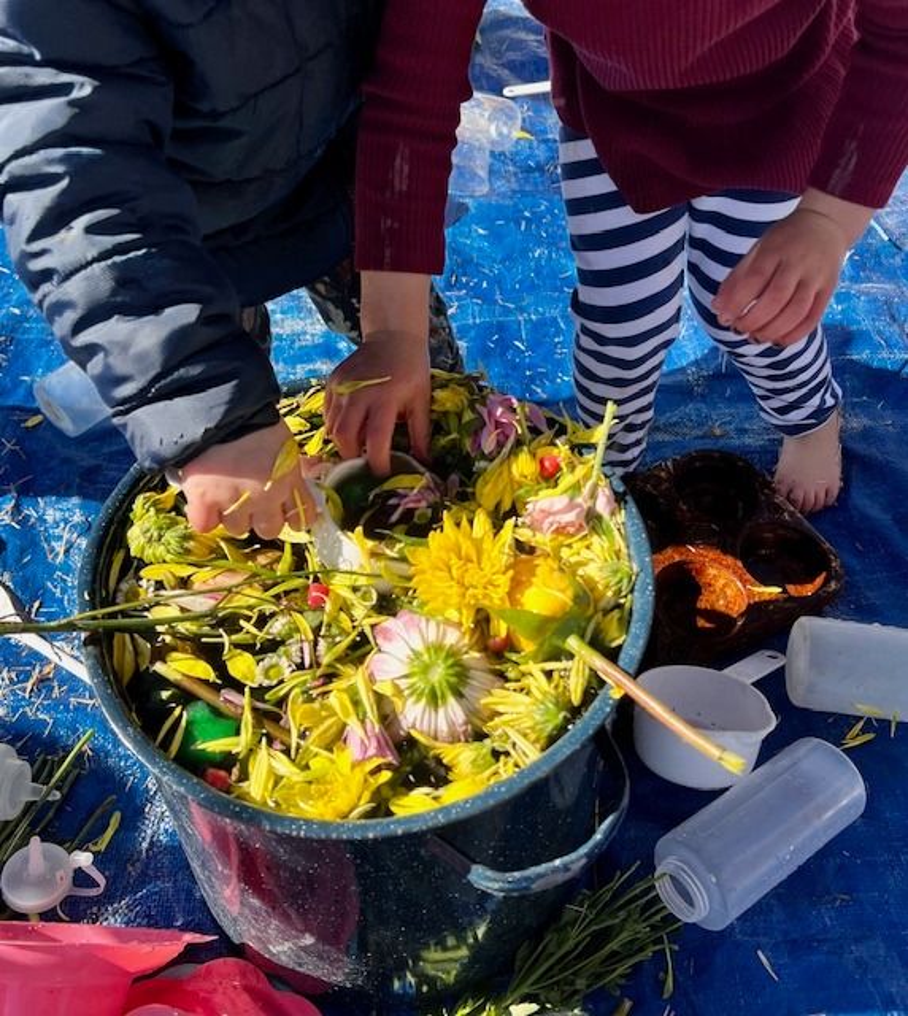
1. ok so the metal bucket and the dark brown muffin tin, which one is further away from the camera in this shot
the dark brown muffin tin
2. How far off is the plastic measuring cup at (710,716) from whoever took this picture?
about 1100 millimetres
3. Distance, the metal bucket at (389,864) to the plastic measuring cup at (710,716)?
about 316 millimetres
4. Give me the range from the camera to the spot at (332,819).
about 852 millimetres
